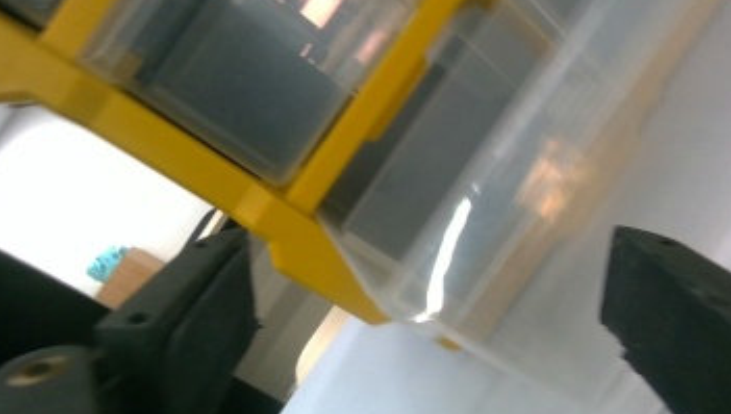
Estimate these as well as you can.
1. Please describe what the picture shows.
The picture shows a tilted, somewhat blurred close-up of a yellow-framed unit holding clear plastic drawers, with dark parts of a gripper visible at the left and right edges.
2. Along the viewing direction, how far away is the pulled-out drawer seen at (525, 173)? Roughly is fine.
100 mm
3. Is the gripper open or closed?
The gripper is open.
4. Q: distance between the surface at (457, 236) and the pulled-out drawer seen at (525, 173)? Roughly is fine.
21 mm
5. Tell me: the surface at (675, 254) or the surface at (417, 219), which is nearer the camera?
the surface at (675, 254)
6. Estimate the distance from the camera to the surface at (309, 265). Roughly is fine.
177 mm
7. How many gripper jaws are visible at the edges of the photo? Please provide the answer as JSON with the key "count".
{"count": 2}
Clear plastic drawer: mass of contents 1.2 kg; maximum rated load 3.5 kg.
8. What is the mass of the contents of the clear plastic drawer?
The mass of the contents is 1.2 kg.
